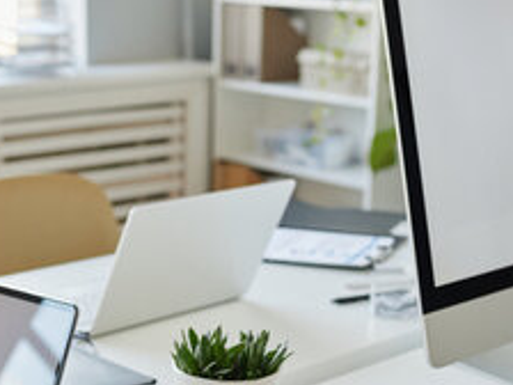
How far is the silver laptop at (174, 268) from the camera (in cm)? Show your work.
Opposite edges: (79, 331), (294, 183)
True span ≈ 39.5 cm
Apparent span = √((294 − 79)² + (331 − 183)²) = 261 px
Focal length ≈ 1200 px
Depth = focal length × true span / apparent span = 1200 × 39.5 / 261 = 181.6 cm
